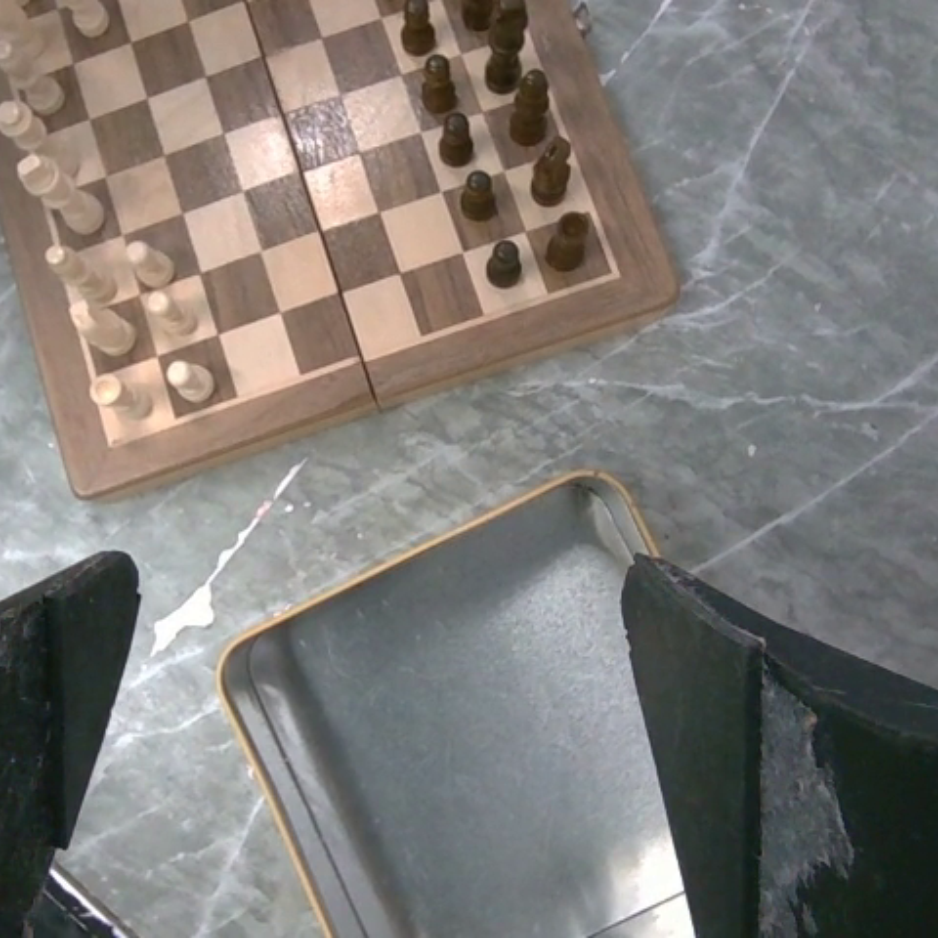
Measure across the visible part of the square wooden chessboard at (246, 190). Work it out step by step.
Real size ≈ 28.6 cm
Opposite edges: (11, 253), (604, 96)
Apparent size = √((604 − 11)² + (253 − 96)²) = 613 px
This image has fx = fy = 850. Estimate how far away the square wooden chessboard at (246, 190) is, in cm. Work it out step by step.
Distance from the camera = focal length × real size ÷ apparent size = 850 × 28.6 ÷ 613 = 39.7 cm
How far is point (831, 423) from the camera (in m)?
0.388
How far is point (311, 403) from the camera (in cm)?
37.9
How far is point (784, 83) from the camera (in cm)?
40.9
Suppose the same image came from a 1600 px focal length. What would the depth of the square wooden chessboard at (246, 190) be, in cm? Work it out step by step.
Distance from the camera = focal length × real size ÷ apparent size = 1600 × 28.6 ÷ 613 = 74.6 cm
